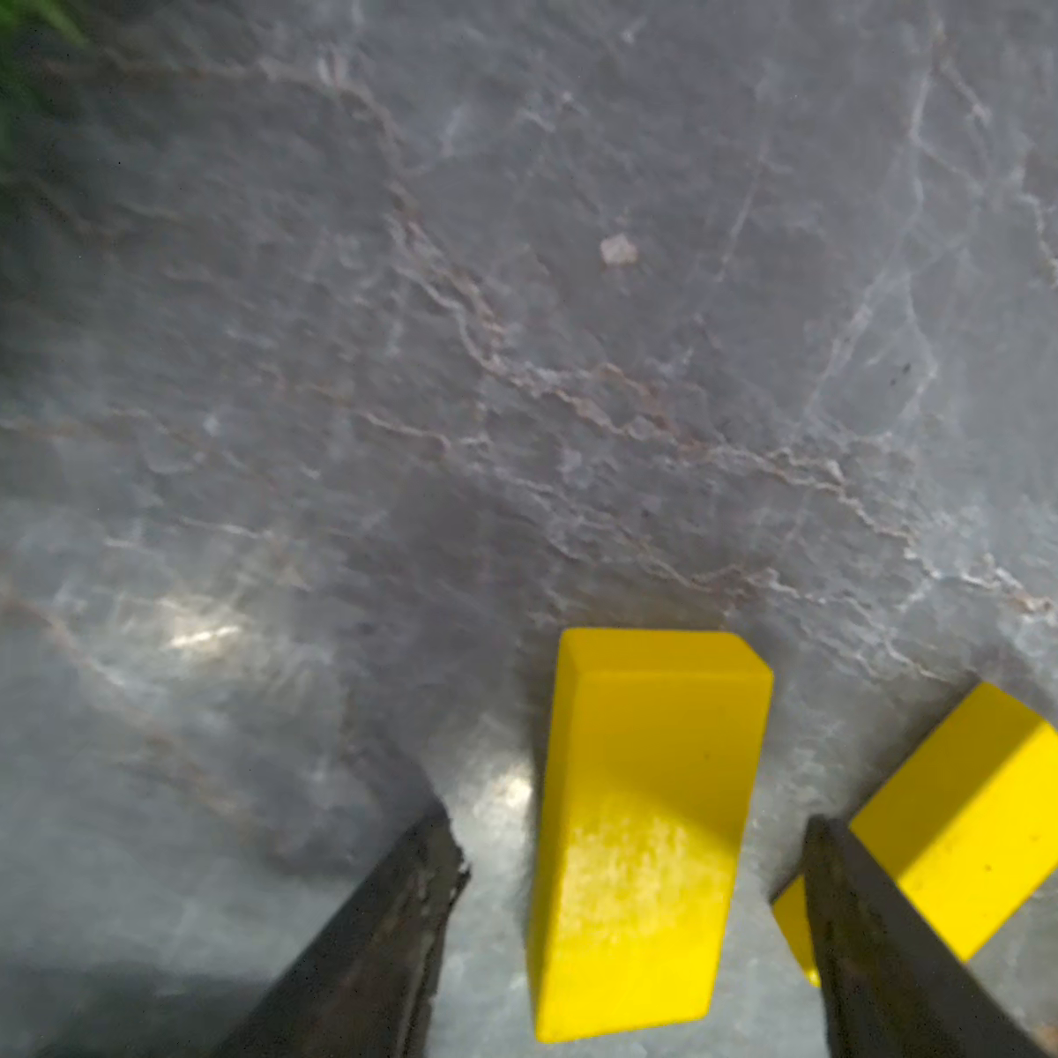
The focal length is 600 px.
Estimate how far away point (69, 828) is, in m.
0.083
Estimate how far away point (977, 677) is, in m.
0.119
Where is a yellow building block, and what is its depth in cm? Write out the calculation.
Pixel: (989, 806)
Endpoints: (913, 755), (1044, 879)
Apparent size = √((1044 − 913)² + (879 − 755)²) = 180 px
True size ≈ 3.3 cm
Depth = focal length × true size ÷ apparent size = 600 × 3.3 ÷ 180 = 11.0 cm
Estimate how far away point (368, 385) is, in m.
0.080
